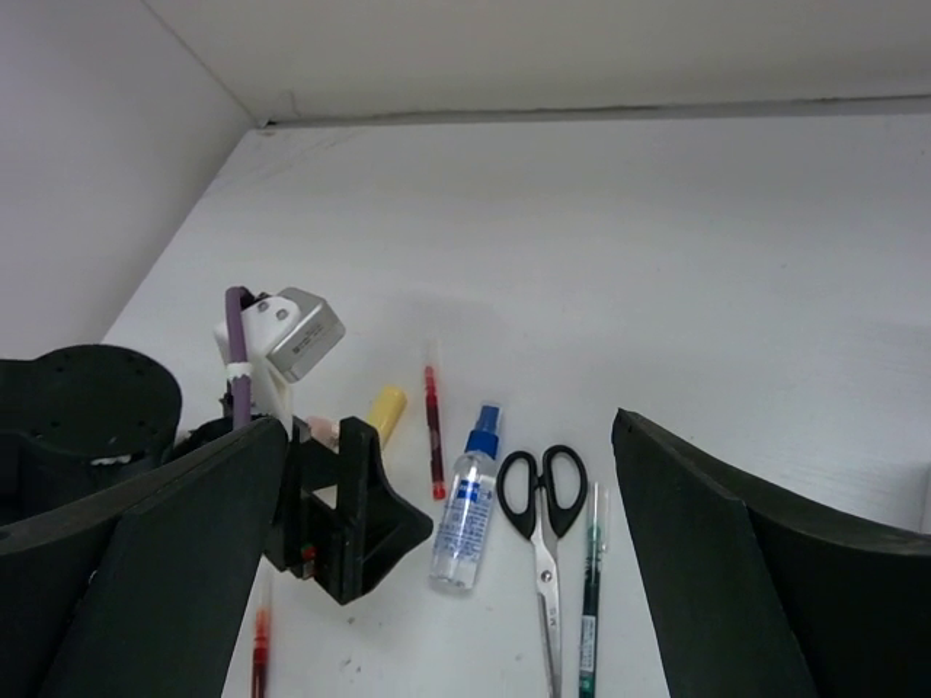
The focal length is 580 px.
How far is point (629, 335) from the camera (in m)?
0.43
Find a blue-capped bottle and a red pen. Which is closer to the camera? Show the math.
Blue-capped bottle: at (457, 548), depth ≈ 37.5 cm
Red pen: at (438, 476), depth ≈ 43.2 cm
Compare the depths: 37.5 < 43.2
Closer to the camera: blue-capped bottle
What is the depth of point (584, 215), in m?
0.50
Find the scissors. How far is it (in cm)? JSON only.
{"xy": [544, 522], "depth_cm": 38.4}
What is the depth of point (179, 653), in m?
0.10
